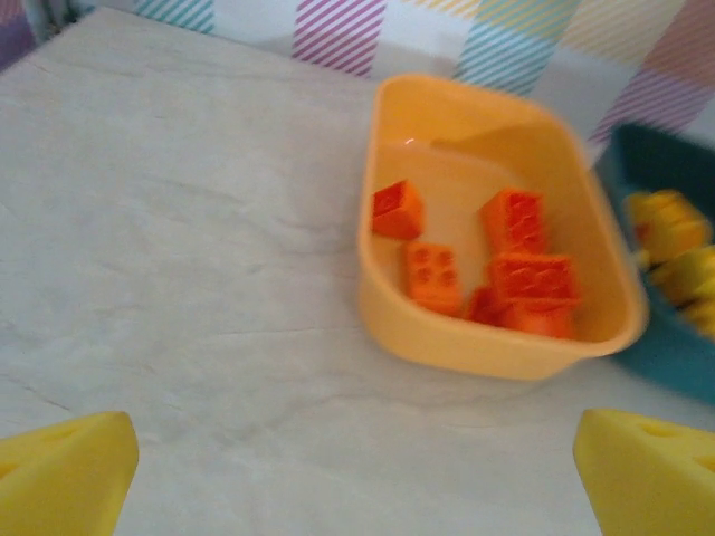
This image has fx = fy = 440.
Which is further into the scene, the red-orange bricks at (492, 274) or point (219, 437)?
The red-orange bricks at (492, 274)
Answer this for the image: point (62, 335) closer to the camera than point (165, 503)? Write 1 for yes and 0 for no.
0
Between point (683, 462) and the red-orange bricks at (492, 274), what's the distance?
208 millimeters
